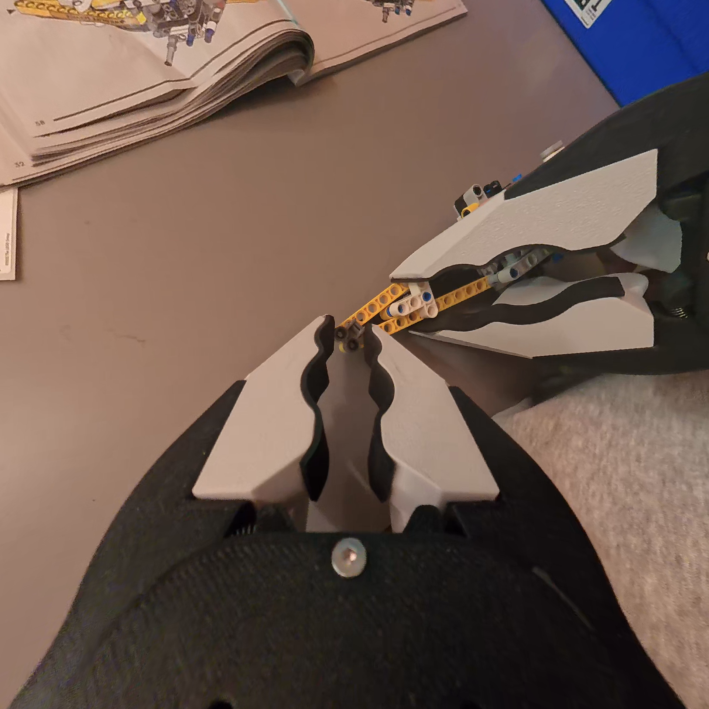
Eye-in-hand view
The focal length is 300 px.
### Depth estimate for point (513, 470), please.
6.9 centimetres

### How far does the camera sit from point (291, 543)?
5.2 centimetres

### How far away from the viewer does point (138, 160) sit?
16.2 centimetres

